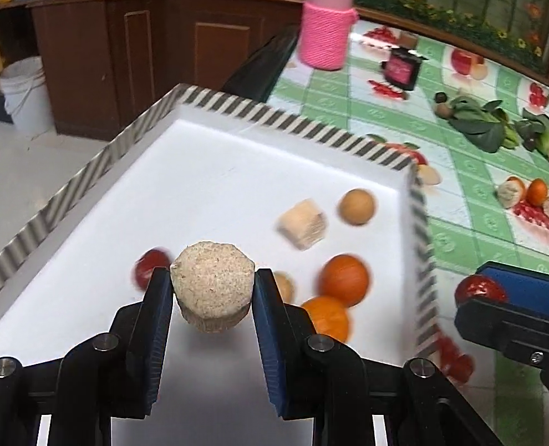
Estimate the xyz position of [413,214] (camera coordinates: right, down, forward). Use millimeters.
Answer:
(107, -5, 247)

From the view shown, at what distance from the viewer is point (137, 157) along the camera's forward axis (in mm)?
250

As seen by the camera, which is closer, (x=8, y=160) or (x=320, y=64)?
(x=320, y=64)

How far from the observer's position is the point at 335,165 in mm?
296

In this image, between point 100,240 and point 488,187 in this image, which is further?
point 488,187

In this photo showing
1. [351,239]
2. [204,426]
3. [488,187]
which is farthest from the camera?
[488,187]

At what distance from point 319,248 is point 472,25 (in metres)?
1.47

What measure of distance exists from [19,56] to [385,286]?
207.6cm

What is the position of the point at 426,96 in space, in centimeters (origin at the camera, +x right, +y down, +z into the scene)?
(26.0, -20.0, 50.2)

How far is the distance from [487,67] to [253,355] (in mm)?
711

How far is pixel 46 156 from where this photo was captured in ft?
4.44

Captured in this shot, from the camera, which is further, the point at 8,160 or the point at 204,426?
the point at 8,160

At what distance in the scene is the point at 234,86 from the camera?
405 mm

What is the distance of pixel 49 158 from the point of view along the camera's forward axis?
4.412 feet

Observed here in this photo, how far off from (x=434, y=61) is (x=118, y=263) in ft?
2.20

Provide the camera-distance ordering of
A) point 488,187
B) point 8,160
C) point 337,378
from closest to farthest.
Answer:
point 337,378
point 488,187
point 8,160

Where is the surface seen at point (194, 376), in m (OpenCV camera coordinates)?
(-0.037, 0.077, 0.156)

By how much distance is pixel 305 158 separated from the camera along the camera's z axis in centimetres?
29.7

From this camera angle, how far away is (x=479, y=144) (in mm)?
412

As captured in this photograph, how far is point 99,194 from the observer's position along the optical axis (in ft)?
0.69

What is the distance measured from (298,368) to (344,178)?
0.23 metres

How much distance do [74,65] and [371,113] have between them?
1.37 metres

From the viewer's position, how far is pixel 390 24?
1.09 metres
